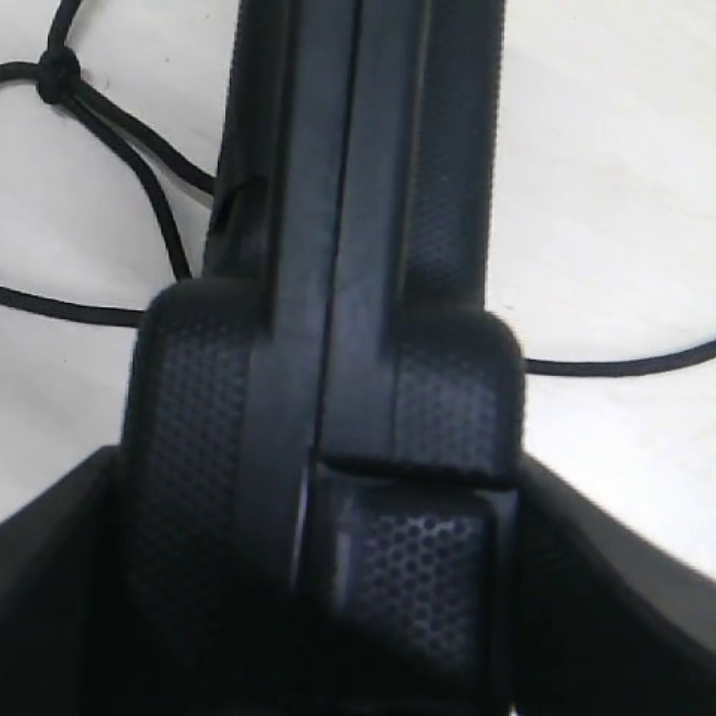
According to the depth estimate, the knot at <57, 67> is 12 inches from the camera.
